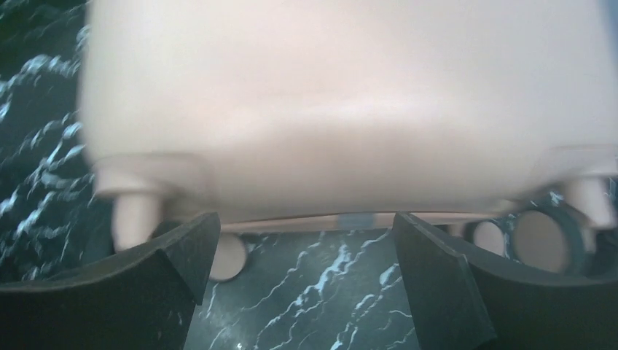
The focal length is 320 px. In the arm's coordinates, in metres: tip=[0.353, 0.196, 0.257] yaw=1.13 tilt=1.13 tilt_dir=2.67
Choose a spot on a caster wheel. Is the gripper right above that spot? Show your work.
Caster wheel: pixel (230, 254)
Going straight down, the gripper lands at: (289, 245)
Offset right in the picture ~ -0.062 m
Offset up in the picture ~ -0.013 m
Picture right, in the arm's axes = (cos(yaw), sin(yaw)) = (cos(1.13), sin(1.13)) = (0.427, 0.904)
Picture up, in the arm's axes = (-sin(yaw), cos(yaw)) = (-0.904, 0.427)
Move = offset right * picture right + offset up * picture up = -0.062 * (0.427, 0.904) + (-0.013) * (-0.904, 0.427) = (-0.015, -0.062) m
Target = tip + move = (0.353, 0.196) + (-0.015, -0.062) = (0.338, 0.134) m
Length of the move = sqrt((-0.015)**2 + (-0.062)**2) = 0.064 m
Lined up (within 0.02 m)? 0.064 >= 0.02, so no
